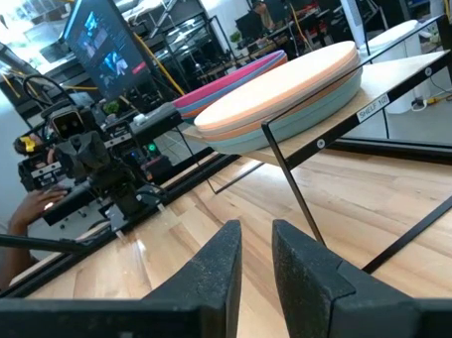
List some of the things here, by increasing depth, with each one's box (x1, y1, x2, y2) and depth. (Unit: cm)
white trash bin: [359, 20, 430, 114], 224.8 cm
black computer monitor: [235, 11, 263, 40], 417.9 cm

